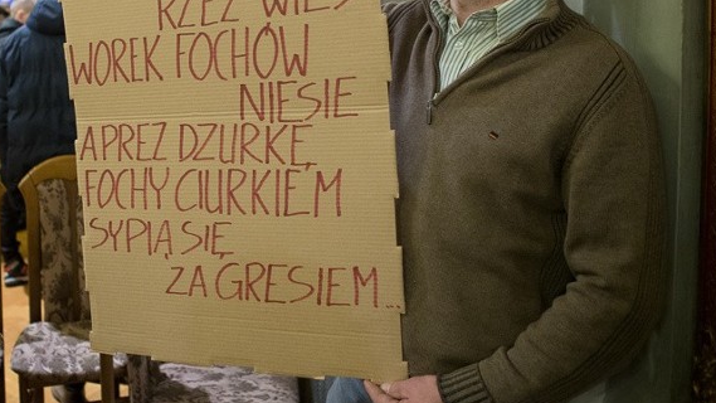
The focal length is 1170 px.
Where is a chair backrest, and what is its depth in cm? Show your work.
Pixel: (54, 242)
Opposite edges: (50, 158), (59, 323)
Span in pixels = sqrt((59 - 50)^2 + (323 - 158)^2) = 165 px
Physical span: about 51.8 cm
Distance from the camera = focal length * physical span / span in pixels = 1170 * 51.8 / 165 = 367.3 cm
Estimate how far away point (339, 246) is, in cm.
212.2
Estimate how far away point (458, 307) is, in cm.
211.4
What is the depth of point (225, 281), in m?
2.186
